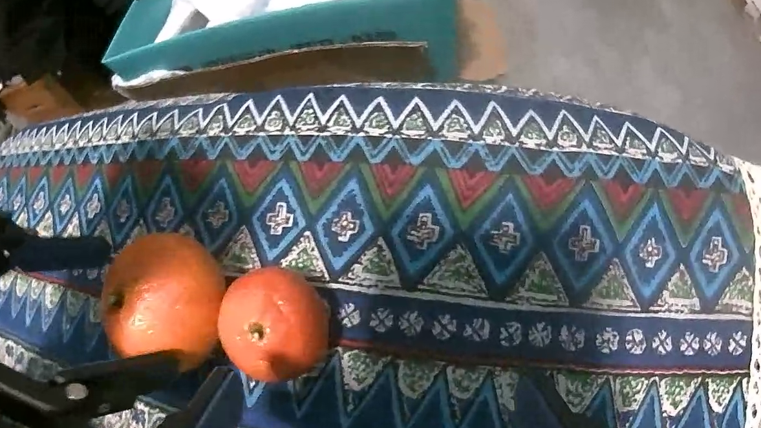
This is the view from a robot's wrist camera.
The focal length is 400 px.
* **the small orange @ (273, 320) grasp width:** 4.4 cm
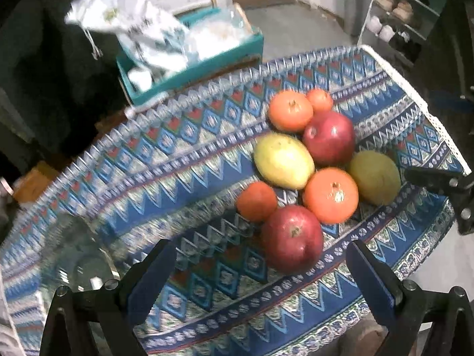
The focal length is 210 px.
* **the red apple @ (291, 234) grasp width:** 6.1 cm
